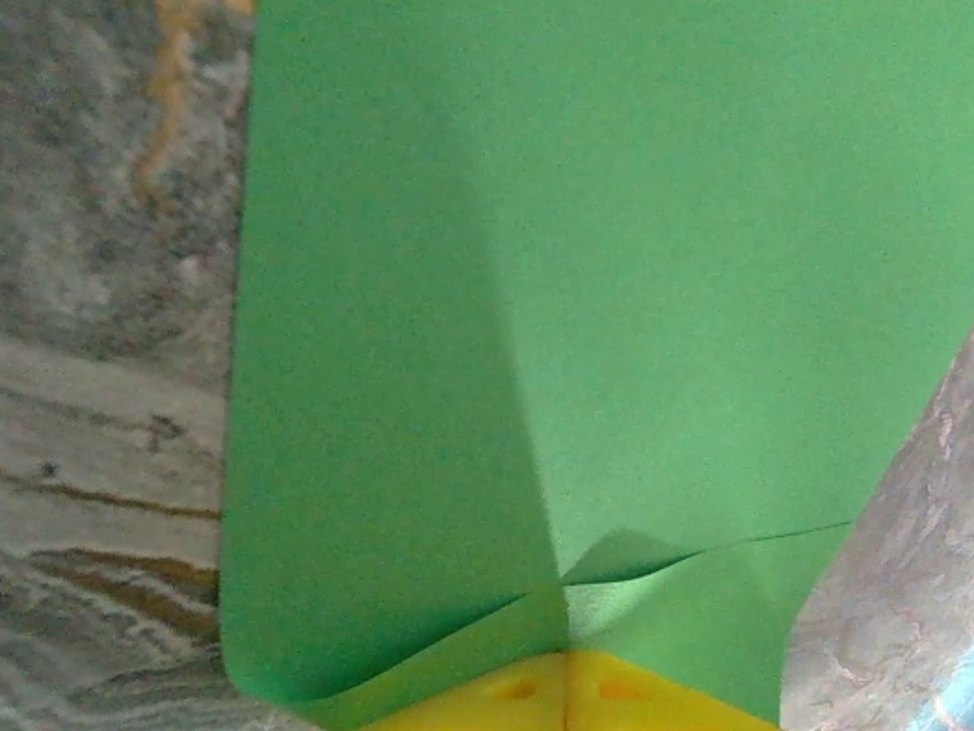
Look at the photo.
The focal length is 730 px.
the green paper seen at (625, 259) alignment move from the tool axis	Right 5 mm and up 57 mm
